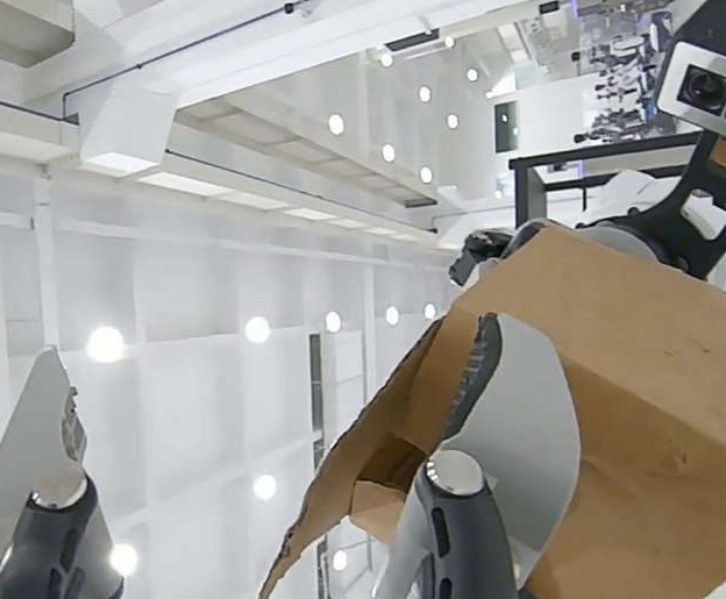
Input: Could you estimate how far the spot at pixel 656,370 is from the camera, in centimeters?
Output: Close to 12.9 cm.
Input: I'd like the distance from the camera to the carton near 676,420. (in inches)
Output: 4.6 in.
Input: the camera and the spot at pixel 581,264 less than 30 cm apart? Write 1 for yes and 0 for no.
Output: 1
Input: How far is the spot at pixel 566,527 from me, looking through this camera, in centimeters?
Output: Somewhere near 14.0 cm.
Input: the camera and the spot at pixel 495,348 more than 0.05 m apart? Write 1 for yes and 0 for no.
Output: 1
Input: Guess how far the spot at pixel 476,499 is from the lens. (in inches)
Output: Approximately 3.3 in.
